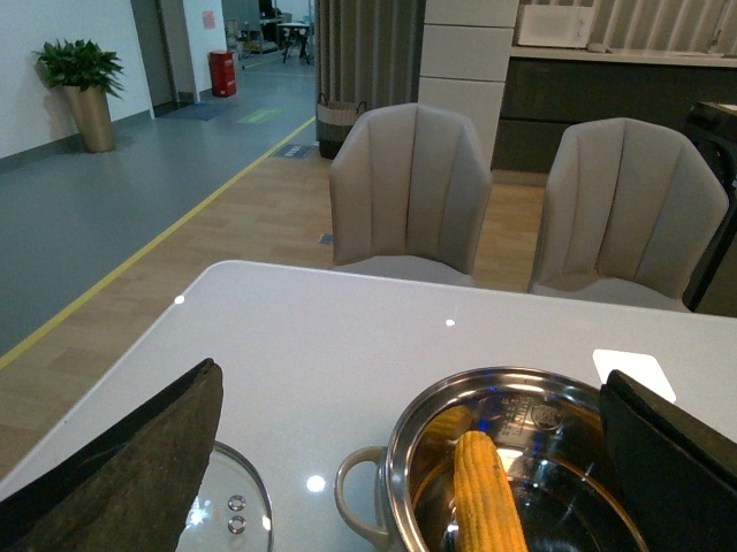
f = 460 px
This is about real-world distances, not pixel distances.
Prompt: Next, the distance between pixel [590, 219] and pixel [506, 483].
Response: 118.3 cm

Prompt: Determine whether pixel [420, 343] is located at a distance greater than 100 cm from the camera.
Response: nope

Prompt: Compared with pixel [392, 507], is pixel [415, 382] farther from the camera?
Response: yep

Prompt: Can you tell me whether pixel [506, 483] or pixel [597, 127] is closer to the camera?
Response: pixel [506, 483]

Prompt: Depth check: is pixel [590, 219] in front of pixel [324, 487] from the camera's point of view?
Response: nope

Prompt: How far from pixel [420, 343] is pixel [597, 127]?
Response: 93.1 cm

